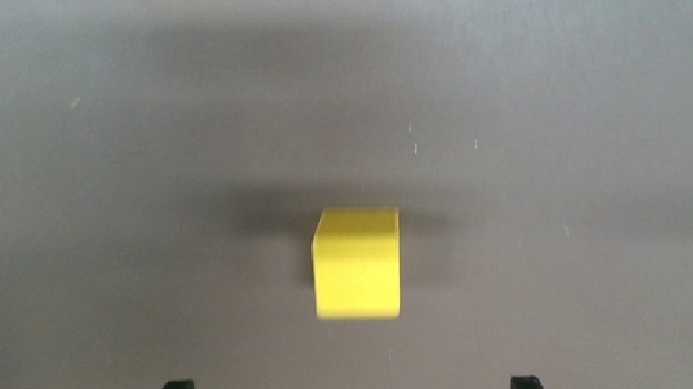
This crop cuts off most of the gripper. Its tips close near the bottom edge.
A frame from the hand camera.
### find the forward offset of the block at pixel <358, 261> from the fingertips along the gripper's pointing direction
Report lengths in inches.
Around 5.4 in to go.

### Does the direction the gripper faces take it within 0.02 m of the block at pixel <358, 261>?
yes

